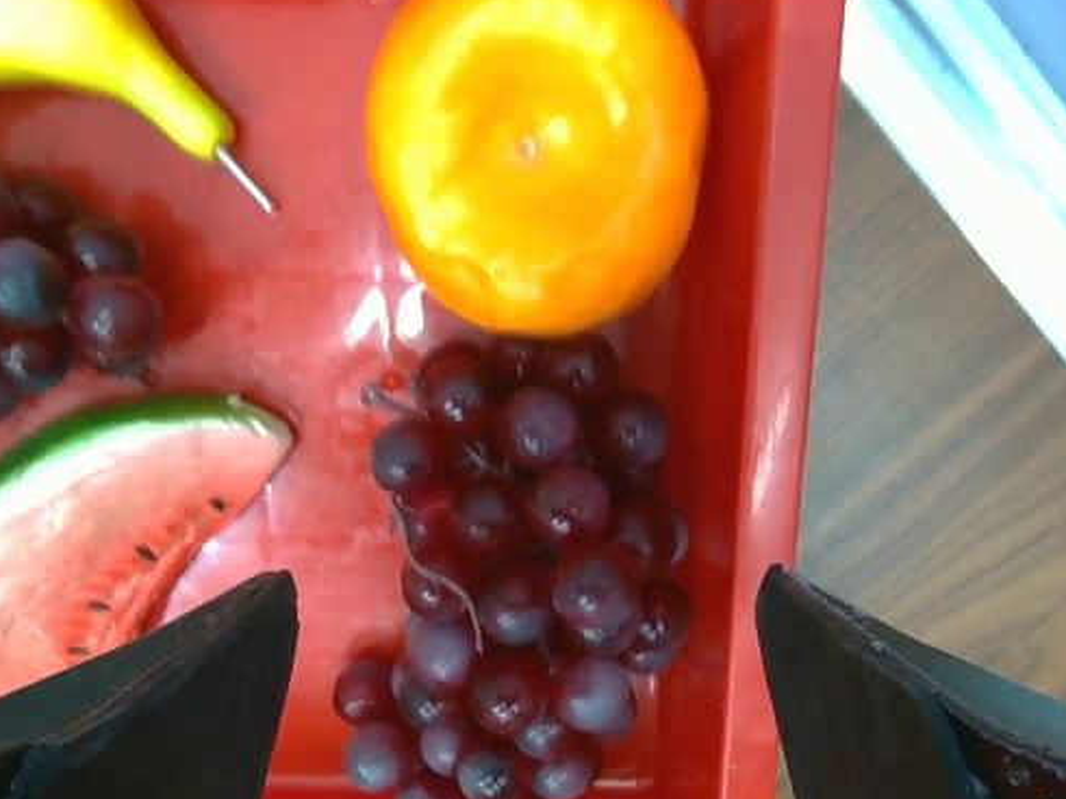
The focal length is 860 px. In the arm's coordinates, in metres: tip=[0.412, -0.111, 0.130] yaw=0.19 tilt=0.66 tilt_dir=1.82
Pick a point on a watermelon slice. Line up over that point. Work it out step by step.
Watermelon slice: pixel (59, 559)
Where the gripper would land: (536, 512)
Offset right in the image ~ -0.137 m
Offset up in the image ~ -0.023 m
Image right, in the arm's axes = (cos(yaw), sin(yaw)) = (cos(0.19), sin(0.19)) = (0.982, 0.189)
Image up, in the arm's axes = (-sin(yaw), cos(yaw)) = (-0.189, 0.982)
Move = offset right * image right + offset up * image up = -0.137 * (0.982, 0.189) + (-0.023) * (-0.189, 0.982) = (-0.130, -0.048) m
Goal = tip + move = (0.412, -0.111) + (-0.130, -0.048) = (0.282, -0.159) m
Distance to move = sqrt((-0.130)**2 + (-0.048)**2) = 0.139 m
Lined up before the move (within 0.02 m)? 0.139 >= 0.02, so no
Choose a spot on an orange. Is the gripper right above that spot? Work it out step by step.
Orange: pixel (537, 103)
Where the gripper would land: (536, 512)
Offset right in the image ~ 0.000 m
Offset up in the image ~ 0.090 m
Image right, in the arm's axes = (cos(yaw), sin(yaw)) = (cos(0.19), sin(0.19)) = (0.982, 0.189)
Image up, in the arm's axes = (-sin(yaw), cos(yaw)) = (-0.189, 0.982)
Move = offset right * image right + offset up * image up = 0.000 * (0.982, 0.189) + 0.090 * (-0.189, 0.982) = (-0.017, 0.088) m
Goal = tip + move = (0.412, -0.111) + (-0.017, 0.088) = (0.395, -0.023) m
Distance to move = sqrt((-0.017)**2 + 0.088**2) = 0.090 m
Lined up (within 0.02 m)? 0.090 >= 0.02, so no
